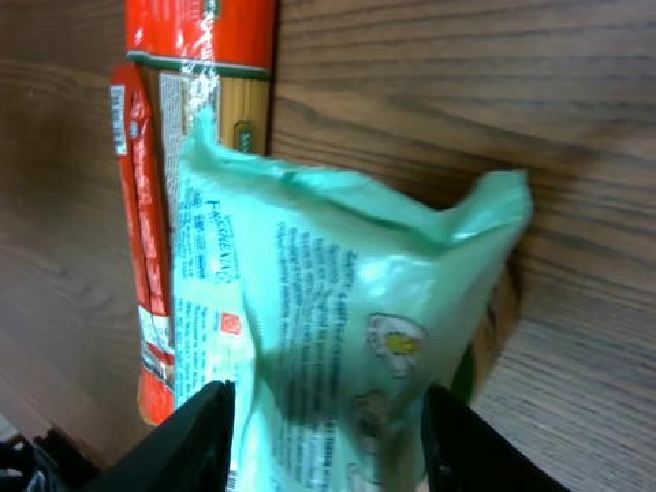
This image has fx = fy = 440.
How far is pixel x=643, y=257 from me, looking through this camera (centimetres)? Number only.

14.4

Between pixel x=25, y=213 and pixel x=494, y=29, which is at greater depth?

pixel x=25, y=213

Guess how far pixel x=376, y=32 is from the lens. (in centimetres) Number only.

17.7

If I drew a straight line from pixel x=643, y=257 to pixel x=228, y=105, how long would it be (centimetres)? Number only.

17.0

Tell me the distance between the camera and pixel x=356, y=73. (in centimetres) Number only.

18.6

Find the depth of pixel x=228, y=105. (in centimetres) Number only.

19.6

So how far is pixel x=409, y=196 from pixel x=376, y=32 (centimetres)? Number only.

6.7

